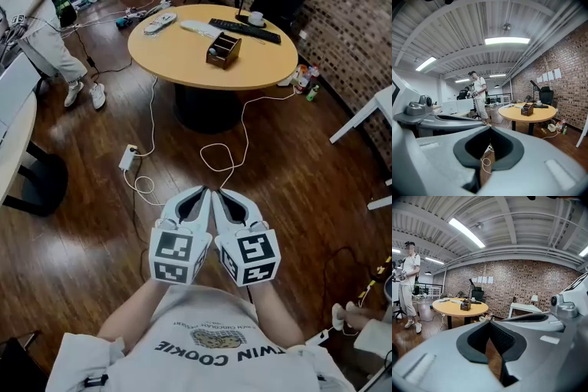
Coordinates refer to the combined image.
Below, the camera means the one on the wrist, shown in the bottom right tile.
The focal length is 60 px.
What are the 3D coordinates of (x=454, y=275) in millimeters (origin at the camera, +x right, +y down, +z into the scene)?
(-2564, -1333, 3631)

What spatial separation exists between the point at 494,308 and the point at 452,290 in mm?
3162

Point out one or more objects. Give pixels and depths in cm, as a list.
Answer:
- table (458, 308): 75.2 cm

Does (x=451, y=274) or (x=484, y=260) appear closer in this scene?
(x=484, y=260)

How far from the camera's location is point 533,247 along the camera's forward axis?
1.463 meters

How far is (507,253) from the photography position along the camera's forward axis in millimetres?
2102

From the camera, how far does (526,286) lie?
1.818 m

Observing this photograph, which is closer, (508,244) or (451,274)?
(508,244)

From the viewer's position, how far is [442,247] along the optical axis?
1909 millimetres

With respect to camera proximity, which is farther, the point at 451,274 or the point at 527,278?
the point at 451,274

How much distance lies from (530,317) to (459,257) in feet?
12.077

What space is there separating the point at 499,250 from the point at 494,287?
1435 millimetres

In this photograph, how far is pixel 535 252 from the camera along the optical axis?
1.438m

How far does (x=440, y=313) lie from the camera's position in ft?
5.593

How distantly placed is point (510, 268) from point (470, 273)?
6.591 feet

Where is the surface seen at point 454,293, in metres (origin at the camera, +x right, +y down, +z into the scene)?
(-2.433, -0.061, 3.548)

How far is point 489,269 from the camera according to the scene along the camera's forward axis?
2441mm

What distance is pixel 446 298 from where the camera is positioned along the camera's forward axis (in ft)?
3.186
